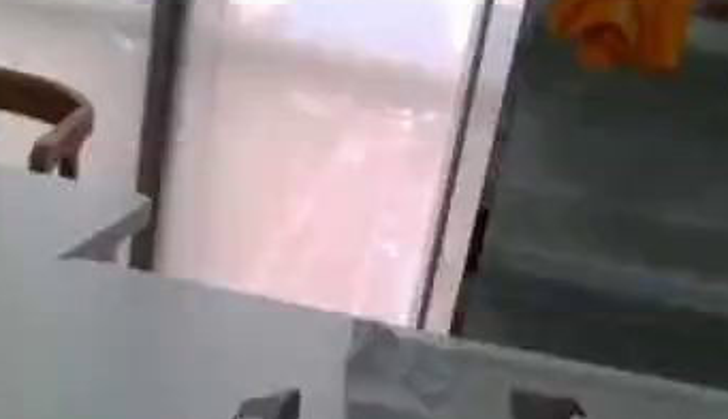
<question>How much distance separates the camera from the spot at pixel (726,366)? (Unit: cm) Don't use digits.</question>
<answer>One hundred thirty-nine centimetres</answer>
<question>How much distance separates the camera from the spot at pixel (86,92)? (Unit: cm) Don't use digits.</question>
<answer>One hundred sixty-seven centimetres</answer>
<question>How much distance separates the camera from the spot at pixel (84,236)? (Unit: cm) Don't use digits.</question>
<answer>Fifty-seven centimetres</answer>
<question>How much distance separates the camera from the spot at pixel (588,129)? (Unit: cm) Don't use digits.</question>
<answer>One hundred thirty-six centimetres</answer>
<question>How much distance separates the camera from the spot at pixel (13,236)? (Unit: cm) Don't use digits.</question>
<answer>Fifty-five centimetres</answer>
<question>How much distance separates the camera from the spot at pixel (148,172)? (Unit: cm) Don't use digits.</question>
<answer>One hundred sixty-seven centimetres</answer>
